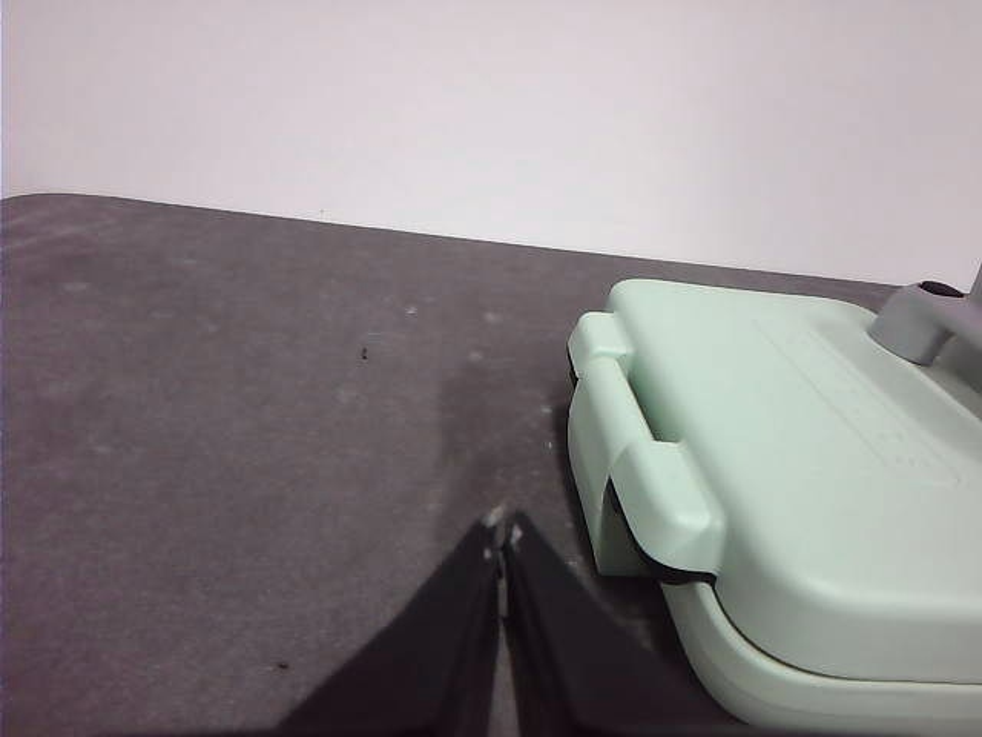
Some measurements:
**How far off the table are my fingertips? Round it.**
0.14 m

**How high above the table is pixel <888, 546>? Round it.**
0.08 m

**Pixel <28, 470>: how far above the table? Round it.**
0.00 m

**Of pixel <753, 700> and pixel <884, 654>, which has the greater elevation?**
pixel <884, 654>

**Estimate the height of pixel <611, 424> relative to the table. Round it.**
0.07 m

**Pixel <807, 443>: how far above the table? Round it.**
0.09 m

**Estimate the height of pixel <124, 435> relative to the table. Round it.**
0.00 m

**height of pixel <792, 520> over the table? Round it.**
0.08 m

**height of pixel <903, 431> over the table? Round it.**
0.09 m

